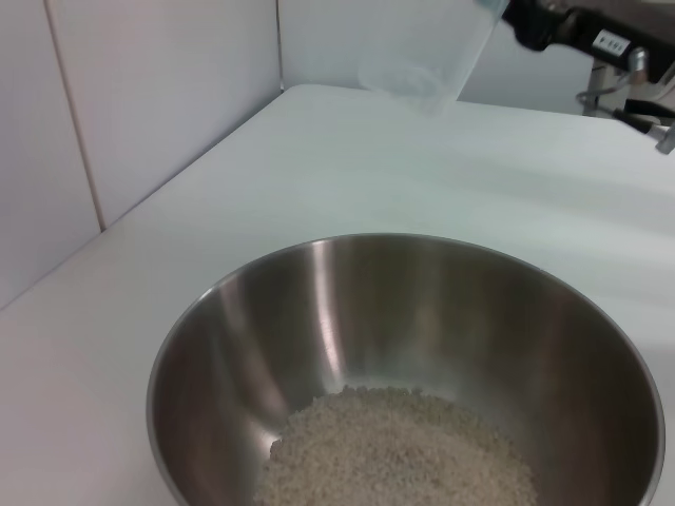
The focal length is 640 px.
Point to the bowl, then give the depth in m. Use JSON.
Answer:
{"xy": [348, 306], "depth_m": 0.397}

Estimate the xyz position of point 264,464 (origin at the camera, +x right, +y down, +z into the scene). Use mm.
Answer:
(-36, 113, 348)

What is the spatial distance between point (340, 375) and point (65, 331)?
0.198 m

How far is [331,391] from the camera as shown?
390 millimetres

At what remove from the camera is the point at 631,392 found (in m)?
0.296

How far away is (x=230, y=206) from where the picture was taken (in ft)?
1.922

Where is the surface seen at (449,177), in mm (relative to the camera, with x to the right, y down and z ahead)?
(116, -76, 624)

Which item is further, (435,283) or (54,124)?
(54,124)

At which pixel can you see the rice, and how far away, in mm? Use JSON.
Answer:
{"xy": [396, 448], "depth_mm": 358}

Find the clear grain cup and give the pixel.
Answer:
[422,54]

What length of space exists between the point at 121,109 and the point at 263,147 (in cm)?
17.7

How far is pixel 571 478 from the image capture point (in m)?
0.324

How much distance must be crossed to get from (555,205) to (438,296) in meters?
0.237

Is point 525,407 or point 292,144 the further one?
point 292,144

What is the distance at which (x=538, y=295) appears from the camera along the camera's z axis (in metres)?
0.359

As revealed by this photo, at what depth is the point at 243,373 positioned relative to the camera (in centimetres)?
35.7

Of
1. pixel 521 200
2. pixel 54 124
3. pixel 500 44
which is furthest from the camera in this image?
pixel 500 44

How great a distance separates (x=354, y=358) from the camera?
1.309ft

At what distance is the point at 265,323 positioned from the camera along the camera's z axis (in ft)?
1.213

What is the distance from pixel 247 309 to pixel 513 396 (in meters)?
0.159
